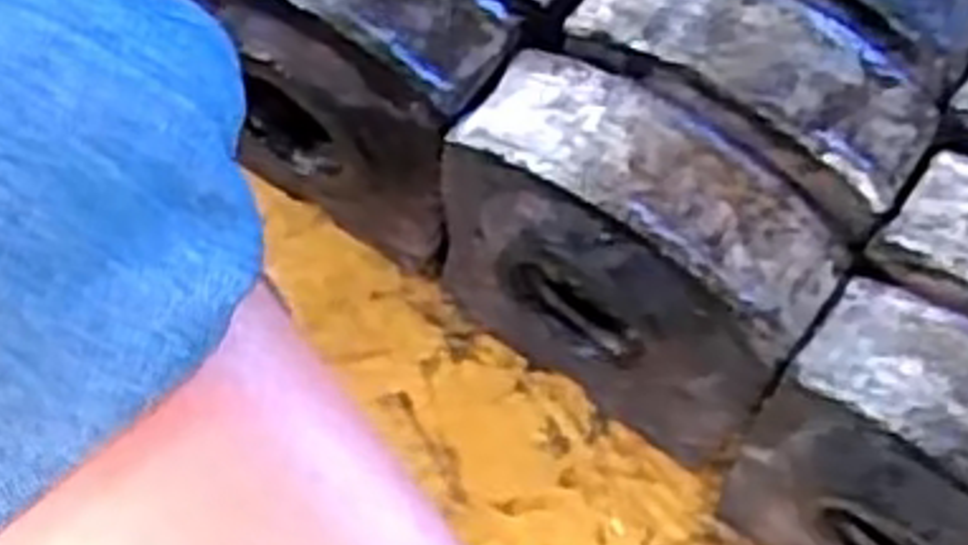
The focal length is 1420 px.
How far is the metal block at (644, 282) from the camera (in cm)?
63.1
